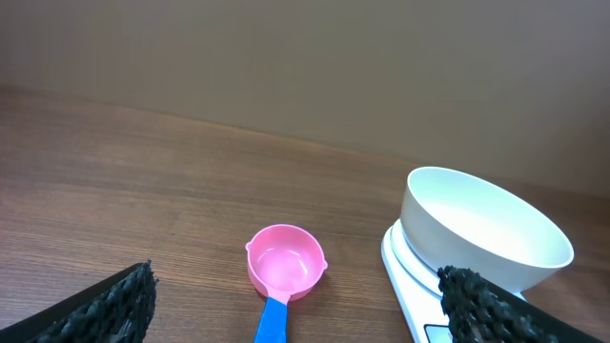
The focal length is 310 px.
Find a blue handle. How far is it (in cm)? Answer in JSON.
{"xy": [274, 318], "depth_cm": 24.6}
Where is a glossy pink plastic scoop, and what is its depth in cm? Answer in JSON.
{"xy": [287, 262], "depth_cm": 32.0}
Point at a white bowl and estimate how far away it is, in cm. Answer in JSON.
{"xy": [475, 229], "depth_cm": 39.5}
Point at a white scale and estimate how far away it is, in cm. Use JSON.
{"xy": [414, 277], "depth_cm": 32.3}
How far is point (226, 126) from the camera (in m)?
0.600
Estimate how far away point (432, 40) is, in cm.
55.2
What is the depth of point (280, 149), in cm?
57.3
